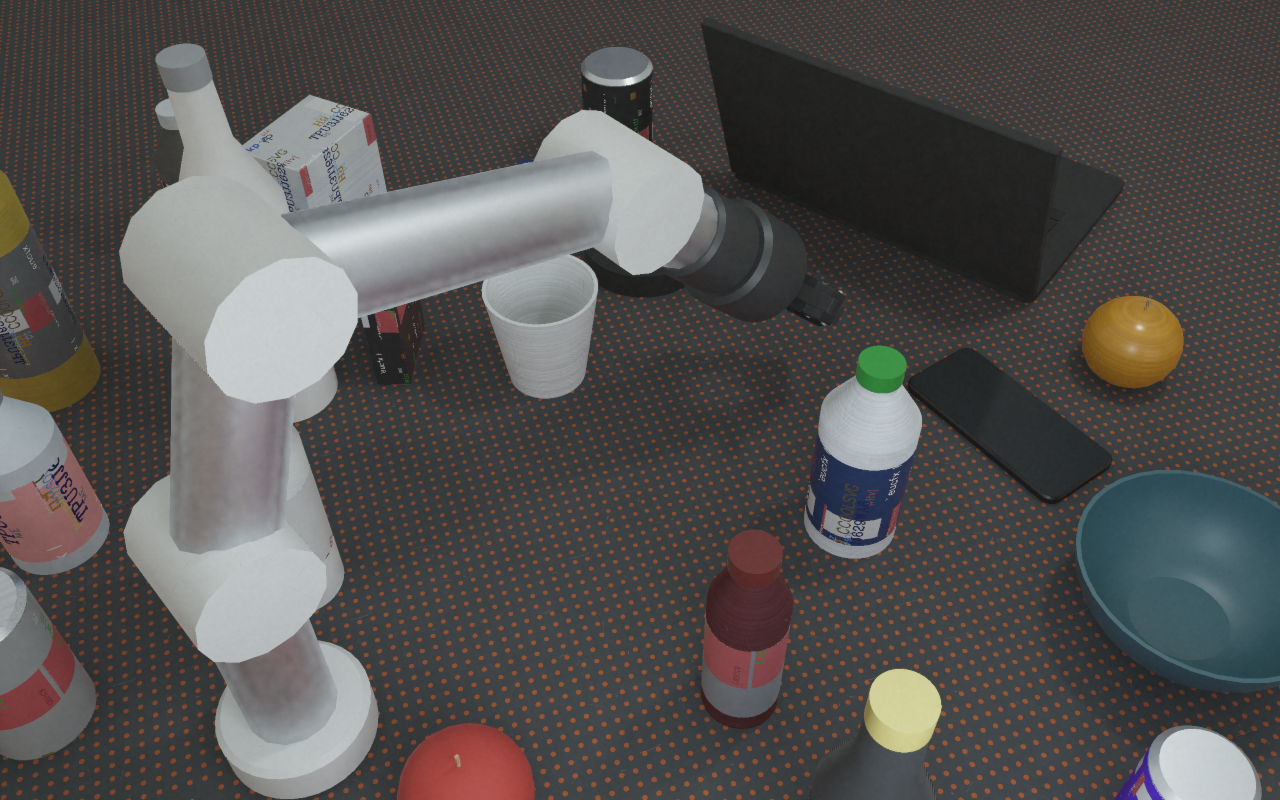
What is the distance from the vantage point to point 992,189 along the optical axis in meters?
0.898

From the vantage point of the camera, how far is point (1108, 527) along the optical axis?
79.1 centimetres

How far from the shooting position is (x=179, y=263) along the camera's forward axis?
0.469 meters

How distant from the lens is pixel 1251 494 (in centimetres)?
77.3

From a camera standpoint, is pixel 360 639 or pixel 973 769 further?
pixel 360 639

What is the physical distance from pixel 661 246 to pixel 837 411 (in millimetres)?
163

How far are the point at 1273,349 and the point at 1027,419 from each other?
0.244 meters

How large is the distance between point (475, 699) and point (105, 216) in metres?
0.654

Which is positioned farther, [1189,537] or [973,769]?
[1189,537]

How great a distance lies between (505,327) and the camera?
860 mm

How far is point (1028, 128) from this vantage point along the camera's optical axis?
1185mm

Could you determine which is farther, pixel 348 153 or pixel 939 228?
pixel 939 228

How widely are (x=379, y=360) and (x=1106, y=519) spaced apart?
0.558 metres

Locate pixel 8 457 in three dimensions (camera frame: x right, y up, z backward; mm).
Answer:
(-405, -37, -732)

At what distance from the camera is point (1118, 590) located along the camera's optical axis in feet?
2.577

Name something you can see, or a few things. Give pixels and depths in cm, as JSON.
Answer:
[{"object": "bowl", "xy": [1186, 577], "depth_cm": 79.4}, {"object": "phone", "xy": [1010, 425], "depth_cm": 88.8}]

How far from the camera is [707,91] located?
1.238 meters

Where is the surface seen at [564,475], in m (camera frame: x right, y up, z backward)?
(-0.057, -0.057, -0.867)
